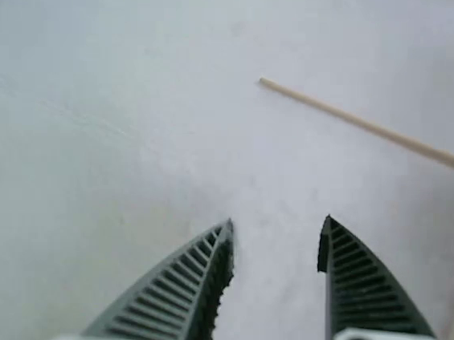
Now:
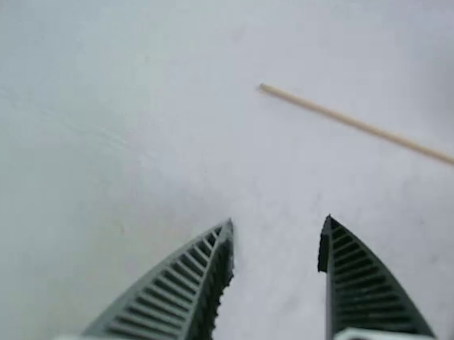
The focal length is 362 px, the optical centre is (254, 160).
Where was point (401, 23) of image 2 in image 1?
[400, 21]
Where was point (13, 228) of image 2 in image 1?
[11, 218]
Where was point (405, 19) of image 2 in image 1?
[404, 17]
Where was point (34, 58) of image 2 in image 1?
[33, 49]
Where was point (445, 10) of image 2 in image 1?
[444, 9]
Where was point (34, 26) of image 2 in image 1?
[33, 16]
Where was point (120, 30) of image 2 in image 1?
[120, 22]
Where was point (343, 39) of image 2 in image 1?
[342, 35]
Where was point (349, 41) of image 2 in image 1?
[348, 37]
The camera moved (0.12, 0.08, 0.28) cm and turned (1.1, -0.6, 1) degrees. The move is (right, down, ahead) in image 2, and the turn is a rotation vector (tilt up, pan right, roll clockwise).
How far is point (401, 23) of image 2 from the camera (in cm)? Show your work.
Same point in image 1: (400, 21)
Lens distortion: small
With the camera's turn undone = (400, 21) rotated by (-1.1, 0.6, -1) degrees = (401, 26)
Shift in y = 26 - 23 = 3 px, too small to triangulate
Depth ≈ 32.1 cm
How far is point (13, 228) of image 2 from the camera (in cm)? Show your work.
Same point in image 1: (11, 218)
Lens distortion: small
With the camera's turn undone = (11, 218) rotated by (-1.1, 0.6, -1) degrees = (17, 229)
Shift in x = 17 - 13 = 4 px, too small to triangulate
Depth ≈ 24.6 cm
